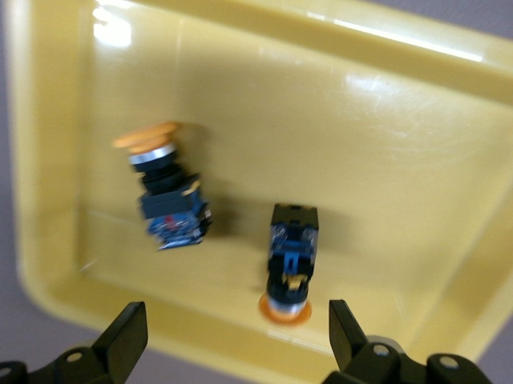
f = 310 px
I need to move sideways to line up with the yellow tray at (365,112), and the move is 3.0in right.
Only counting the approach direction, the yellow tray is forward of the fingertip plane by 1.4in.
